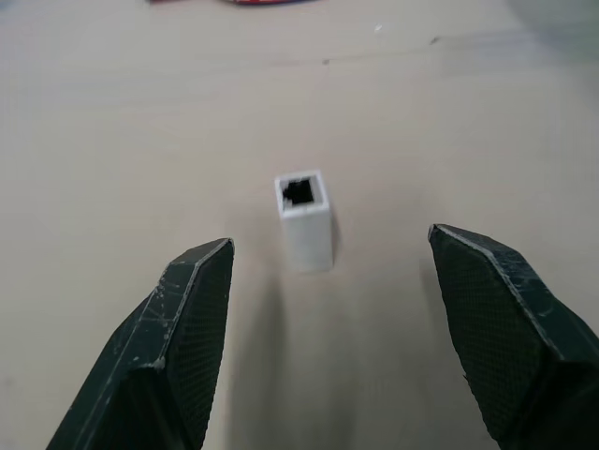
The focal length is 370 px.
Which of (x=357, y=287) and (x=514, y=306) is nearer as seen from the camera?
(x=514, y=306)

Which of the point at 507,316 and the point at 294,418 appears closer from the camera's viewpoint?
the point at 507,316

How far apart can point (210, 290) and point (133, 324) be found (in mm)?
18

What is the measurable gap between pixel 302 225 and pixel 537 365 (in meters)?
0.067

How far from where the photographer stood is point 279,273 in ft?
0.426

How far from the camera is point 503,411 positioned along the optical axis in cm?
6.6

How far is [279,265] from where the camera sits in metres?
0.132

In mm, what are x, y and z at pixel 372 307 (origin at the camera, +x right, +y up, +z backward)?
(23, -26, -117)

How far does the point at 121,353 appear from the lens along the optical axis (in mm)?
59

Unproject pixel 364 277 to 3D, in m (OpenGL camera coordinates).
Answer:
(0.022, -0.018, -0.124)

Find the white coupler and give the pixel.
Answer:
(305, 217)

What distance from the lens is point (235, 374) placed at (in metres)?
0.108

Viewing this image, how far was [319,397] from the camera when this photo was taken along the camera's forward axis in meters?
0.102

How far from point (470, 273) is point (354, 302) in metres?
0.048

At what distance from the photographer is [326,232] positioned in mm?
113

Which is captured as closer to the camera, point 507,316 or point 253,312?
point 507,316

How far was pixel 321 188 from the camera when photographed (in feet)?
0.359

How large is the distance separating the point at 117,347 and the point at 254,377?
0.056 meters
